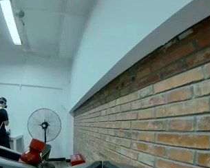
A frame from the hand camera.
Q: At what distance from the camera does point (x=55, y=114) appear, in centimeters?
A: 235.1 cm
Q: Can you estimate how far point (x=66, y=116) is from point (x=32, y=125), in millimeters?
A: 947 mm
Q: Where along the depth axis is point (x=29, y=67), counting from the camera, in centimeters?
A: 283.9 cm
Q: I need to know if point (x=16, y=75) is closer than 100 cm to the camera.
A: No
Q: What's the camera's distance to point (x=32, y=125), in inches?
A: 78.8 in
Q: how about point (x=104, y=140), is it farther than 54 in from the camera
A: No
